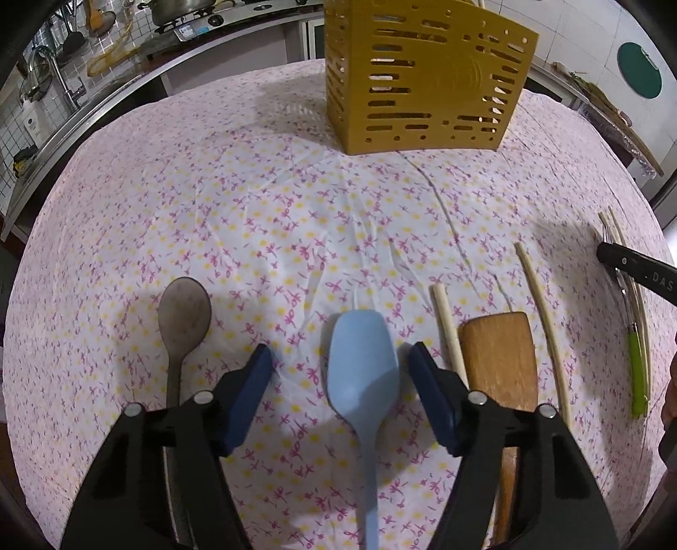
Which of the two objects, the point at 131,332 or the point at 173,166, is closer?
the point at 131,332

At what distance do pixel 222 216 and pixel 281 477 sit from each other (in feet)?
0.501

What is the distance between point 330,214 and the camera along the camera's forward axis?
0.153 meters

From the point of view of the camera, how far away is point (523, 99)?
26.5 cm

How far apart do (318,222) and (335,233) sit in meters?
0.013

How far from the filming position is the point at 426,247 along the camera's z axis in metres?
0.144

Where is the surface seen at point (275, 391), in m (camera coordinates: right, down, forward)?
(-0.030, 0.053, 0.112)

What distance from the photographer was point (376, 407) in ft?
0.347

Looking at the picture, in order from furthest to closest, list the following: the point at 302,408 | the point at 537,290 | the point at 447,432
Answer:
the point at 537,290
the point at 302,408
the point at 447,432

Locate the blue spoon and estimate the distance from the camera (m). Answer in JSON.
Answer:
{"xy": [361, 372], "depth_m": 0.110}

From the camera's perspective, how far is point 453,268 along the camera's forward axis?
138mm

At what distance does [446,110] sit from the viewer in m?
0.152

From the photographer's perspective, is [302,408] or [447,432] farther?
[302,408]

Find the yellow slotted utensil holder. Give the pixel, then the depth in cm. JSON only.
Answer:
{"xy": [423, 81], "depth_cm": 12.9}

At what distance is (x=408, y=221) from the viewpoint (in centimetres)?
15.1

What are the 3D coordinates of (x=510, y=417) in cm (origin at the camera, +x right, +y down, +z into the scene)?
(5.6, 4.5, 6.2)

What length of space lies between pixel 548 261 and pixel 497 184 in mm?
72

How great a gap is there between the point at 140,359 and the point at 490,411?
170 mm

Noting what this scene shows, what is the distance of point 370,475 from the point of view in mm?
94
